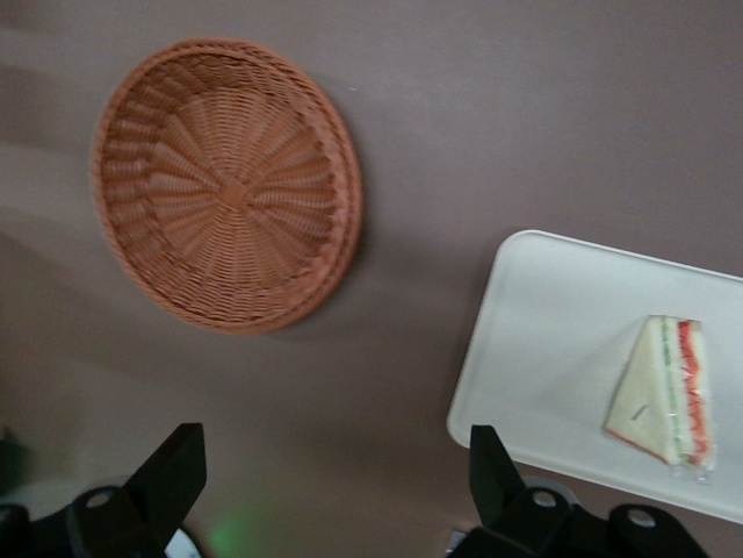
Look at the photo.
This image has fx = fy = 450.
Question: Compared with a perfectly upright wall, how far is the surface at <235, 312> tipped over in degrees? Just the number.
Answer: 32

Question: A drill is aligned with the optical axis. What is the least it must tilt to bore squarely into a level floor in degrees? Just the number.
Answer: 18

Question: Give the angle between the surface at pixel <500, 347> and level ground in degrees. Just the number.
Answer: 0

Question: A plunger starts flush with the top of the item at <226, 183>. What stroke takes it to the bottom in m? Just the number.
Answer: 0.045

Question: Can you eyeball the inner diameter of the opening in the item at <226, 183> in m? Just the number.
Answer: 0.273

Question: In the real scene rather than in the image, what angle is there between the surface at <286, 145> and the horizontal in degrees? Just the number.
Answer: 2

